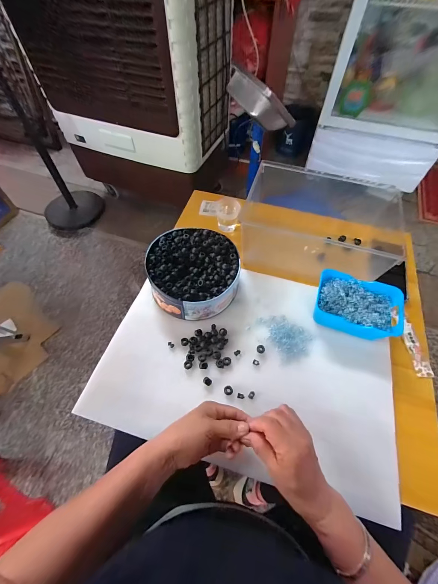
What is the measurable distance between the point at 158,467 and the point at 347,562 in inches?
9.10

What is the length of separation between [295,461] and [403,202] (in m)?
1.687

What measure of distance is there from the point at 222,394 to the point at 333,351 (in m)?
0.223

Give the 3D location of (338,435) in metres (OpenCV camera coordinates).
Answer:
(0.196, 0.235, 0.413)

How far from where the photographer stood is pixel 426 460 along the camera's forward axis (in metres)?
0.421

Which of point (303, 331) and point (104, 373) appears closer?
point (104, 373)

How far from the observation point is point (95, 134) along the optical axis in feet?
3.843

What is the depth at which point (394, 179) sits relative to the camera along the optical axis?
136.1cm

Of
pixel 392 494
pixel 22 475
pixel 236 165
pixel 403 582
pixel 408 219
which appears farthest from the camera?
pixel 408 219

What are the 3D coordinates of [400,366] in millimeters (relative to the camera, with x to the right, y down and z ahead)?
(358, 148, 497)

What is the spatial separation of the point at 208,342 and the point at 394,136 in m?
1.461

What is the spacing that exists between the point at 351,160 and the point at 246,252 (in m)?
1.202

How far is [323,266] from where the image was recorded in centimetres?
62.4

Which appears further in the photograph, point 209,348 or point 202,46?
point 202,46

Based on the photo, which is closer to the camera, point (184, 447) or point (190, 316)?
point (184, 447)

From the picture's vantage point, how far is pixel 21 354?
40.61 inches

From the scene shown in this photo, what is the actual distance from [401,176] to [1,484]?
2.122m

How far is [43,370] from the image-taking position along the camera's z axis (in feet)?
3.304

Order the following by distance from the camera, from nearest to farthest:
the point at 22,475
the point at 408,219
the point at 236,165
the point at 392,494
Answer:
the point at 392,494 < the point at 22,475 < the point at 236,165 < the point at 408,219

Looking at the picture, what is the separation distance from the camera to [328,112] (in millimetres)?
1259

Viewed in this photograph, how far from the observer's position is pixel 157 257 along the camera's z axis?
0.514 meters

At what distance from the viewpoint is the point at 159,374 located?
455 mm

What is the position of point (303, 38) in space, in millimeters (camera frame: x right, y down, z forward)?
(475, -1427, 1414)
